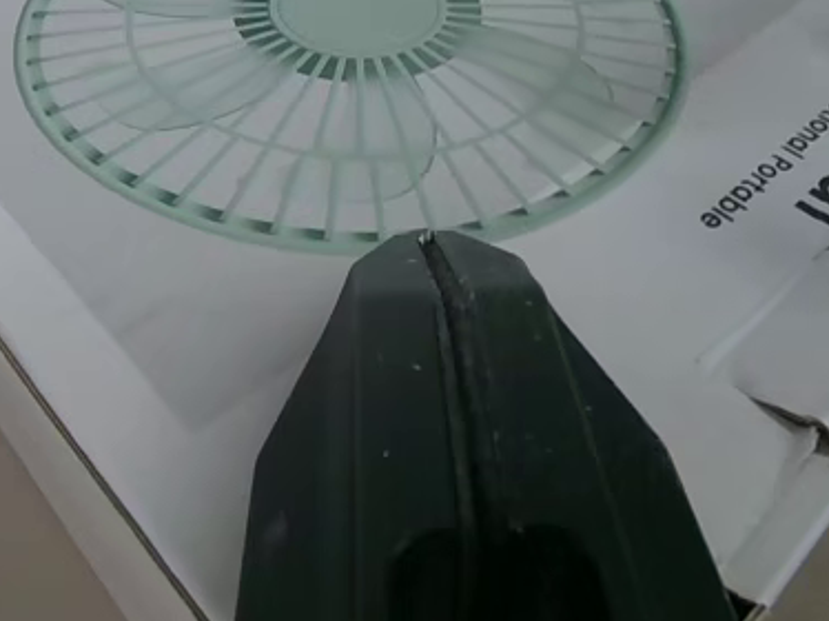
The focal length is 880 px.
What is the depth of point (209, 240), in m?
0.112
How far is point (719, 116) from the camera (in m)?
0.134
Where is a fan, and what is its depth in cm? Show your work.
Location: (302, 58)
Edges: (16, 59), (681, 59)
Size in pixels = 681 − 16 = 665 px
Physical size ≈ 10.6 cm
Distance from the camera = focal length × physical size / size in pixels = 880 × 10.6 / 665 = 14.0 cm
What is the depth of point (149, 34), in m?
0.142
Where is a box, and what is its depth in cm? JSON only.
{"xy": [145, 25], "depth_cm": 14.4}
